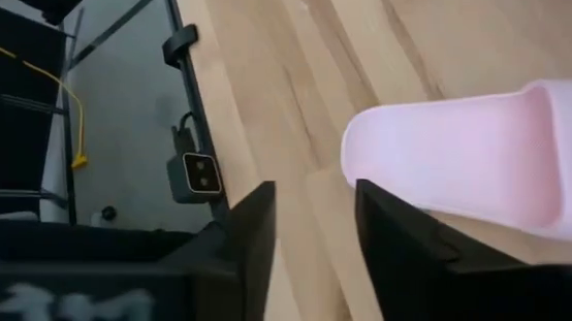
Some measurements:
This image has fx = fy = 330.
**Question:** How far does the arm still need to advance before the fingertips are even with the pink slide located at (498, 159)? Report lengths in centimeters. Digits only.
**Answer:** 10.6

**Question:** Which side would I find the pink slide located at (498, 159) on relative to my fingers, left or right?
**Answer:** right

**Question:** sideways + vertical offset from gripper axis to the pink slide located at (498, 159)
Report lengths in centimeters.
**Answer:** 13.3 right and 3.6 down

